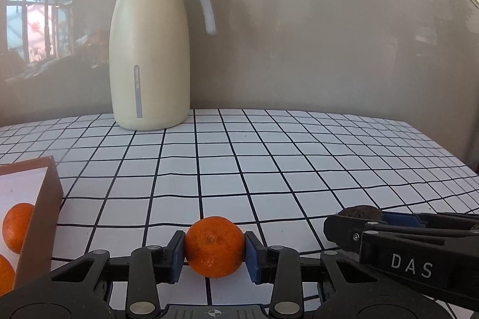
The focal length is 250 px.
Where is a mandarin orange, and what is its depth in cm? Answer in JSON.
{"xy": [214, 246], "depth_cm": 13.2}
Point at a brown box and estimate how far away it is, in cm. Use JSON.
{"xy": [47, 193], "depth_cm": 17.2}
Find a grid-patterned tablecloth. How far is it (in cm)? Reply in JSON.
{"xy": [248, 174], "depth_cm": 27.5}
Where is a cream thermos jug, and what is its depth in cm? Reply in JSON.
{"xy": [149, 58], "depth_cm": 31.1}
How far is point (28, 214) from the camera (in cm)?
14.6
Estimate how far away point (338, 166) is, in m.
0.296
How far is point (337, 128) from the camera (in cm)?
41.6
